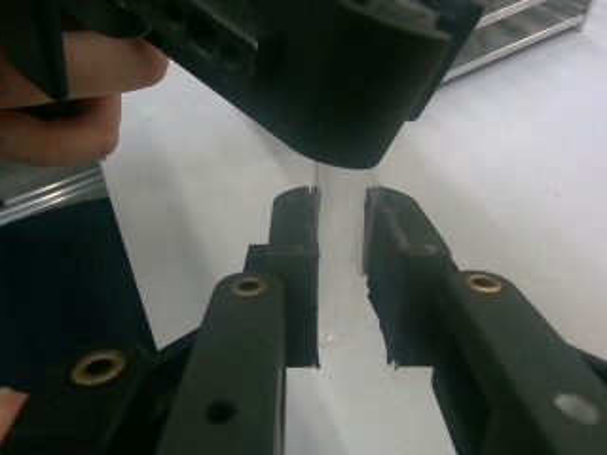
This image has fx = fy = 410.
Comparing the spot at [175, 129] and the spot at [243, 253], the smaller distance from the camera belongs to the spot at [243, 253].
Seen from the camera, the spot at [577, 270] lies at a depth of 18.6 centimetres.
Between the spot at [596, 186] and the spot at [570, 275], the one lying at greater depth is the spot at [596, 186].
The depth of the spot at [522, 42] minus the depth of the spot at [198, 308] comes out to 9.7 centimetres.
distance from the spot at [243, 253] to the spot at [198, 308] is roughly 3.5 centimetres
